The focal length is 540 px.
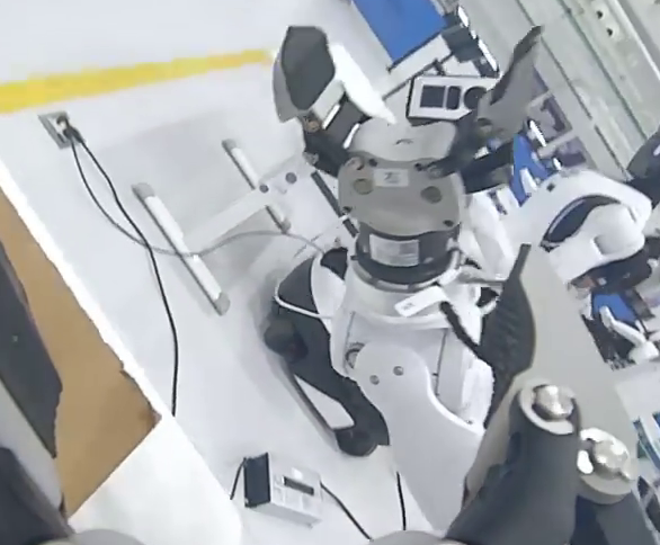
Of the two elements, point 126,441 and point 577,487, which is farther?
point 126,441

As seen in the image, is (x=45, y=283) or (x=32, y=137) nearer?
(x=45, y=283)

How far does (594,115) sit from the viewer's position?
21.183 ft

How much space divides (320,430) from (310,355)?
0.303 meters

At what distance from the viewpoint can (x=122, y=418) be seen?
0.967 ft

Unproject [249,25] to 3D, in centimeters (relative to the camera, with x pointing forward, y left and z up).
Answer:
(334.7, 50.9, 160.8)

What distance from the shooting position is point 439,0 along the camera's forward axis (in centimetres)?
599.4

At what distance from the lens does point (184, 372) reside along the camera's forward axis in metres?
1.474

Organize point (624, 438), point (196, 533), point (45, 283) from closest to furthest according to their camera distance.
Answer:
point (624, 438) < point (45, 283) < point (196, 533)

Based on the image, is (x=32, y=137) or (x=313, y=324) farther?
(x=313, y=324)

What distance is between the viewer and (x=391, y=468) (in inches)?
86.17

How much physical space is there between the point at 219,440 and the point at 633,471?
58.43 inches

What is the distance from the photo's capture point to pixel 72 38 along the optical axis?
170.9 cm

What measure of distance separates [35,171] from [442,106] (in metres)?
1.284

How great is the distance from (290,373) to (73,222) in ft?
3.009

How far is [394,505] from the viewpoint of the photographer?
2096 mm

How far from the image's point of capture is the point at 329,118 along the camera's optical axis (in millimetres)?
304

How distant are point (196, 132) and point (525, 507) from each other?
2243mm

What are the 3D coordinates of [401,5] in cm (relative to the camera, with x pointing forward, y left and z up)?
(586.5, -80.2, 295.3)

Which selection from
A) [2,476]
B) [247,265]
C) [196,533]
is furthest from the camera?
[247,265]

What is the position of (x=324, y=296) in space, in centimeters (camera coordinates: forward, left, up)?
(183.5, 1.7, -8.0)

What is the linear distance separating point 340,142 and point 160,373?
121.8cm

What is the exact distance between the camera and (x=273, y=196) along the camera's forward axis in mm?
1510
